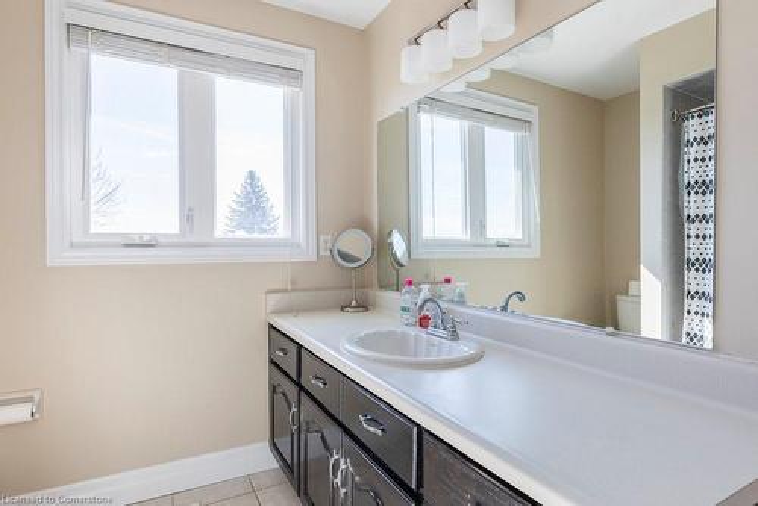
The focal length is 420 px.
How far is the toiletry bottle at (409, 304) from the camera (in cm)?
178.3
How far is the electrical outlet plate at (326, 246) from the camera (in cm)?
225.6
